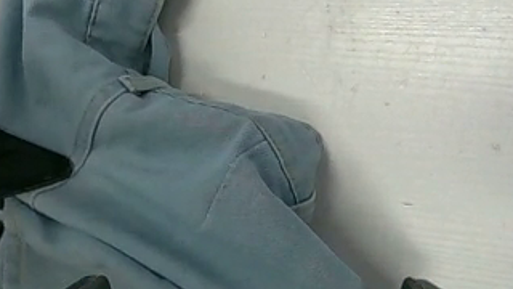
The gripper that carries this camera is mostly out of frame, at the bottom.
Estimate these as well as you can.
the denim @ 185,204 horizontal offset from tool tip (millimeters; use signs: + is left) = 35
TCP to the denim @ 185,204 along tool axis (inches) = 5.5
